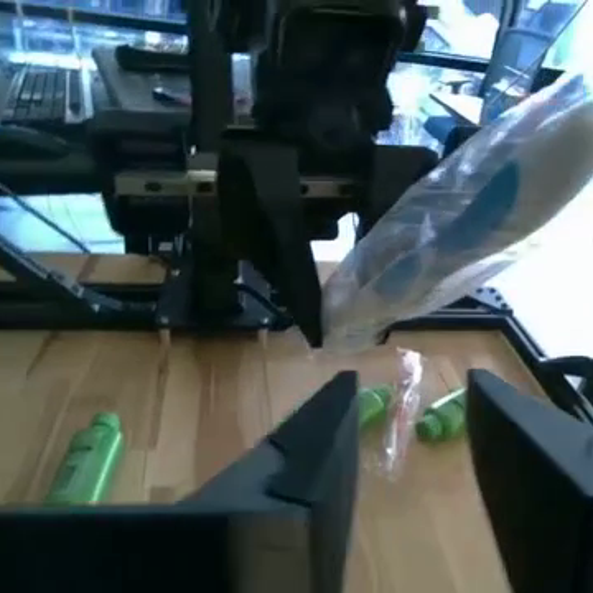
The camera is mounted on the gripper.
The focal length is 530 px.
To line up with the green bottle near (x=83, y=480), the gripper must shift left.
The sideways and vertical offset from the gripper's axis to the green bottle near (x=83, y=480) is 8.8 inches left and 8.3 inches down.
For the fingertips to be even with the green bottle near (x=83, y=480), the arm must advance 8.7 inches.
